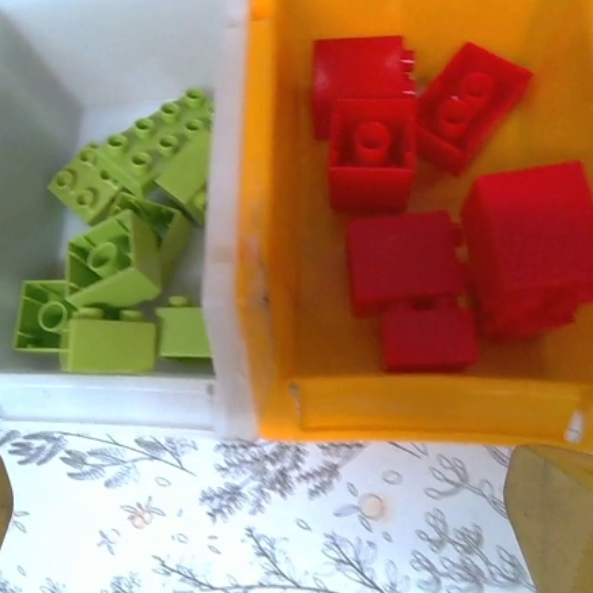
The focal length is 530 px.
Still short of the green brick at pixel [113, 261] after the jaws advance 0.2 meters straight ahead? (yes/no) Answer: no
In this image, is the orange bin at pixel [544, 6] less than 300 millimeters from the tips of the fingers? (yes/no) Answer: yes
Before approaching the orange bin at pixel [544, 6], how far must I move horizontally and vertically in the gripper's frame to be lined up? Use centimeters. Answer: The gripper should go 11.0 centimeters to the right and 7.9 centimeters up.
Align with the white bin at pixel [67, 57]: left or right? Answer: It's left for the white bin at pixel [67, 57].
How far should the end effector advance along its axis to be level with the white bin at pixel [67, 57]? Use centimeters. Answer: About 19.9 centimeters, forward only.
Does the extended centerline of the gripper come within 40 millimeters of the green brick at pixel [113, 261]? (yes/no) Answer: no
